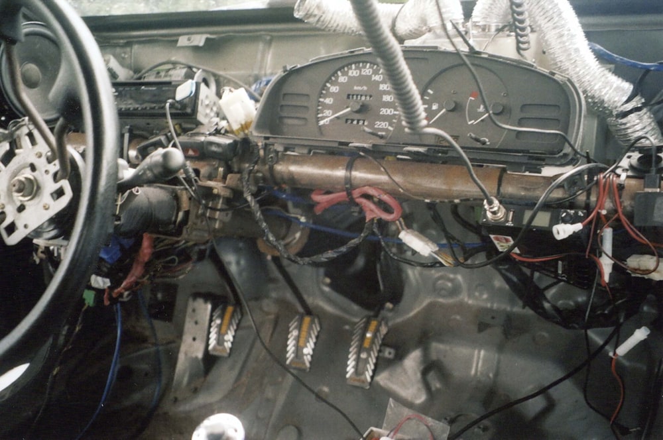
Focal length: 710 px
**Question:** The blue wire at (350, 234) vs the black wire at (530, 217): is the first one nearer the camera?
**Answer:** No.

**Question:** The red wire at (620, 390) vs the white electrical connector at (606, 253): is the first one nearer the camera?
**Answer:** No.

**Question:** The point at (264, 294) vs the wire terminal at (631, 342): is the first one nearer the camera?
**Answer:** No.

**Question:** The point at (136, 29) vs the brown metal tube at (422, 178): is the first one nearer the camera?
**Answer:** No.

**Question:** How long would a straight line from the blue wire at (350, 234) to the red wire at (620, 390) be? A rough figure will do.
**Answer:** That's roughly 41 cm.

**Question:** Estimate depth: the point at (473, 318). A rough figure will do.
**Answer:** Depth: 101 cm.

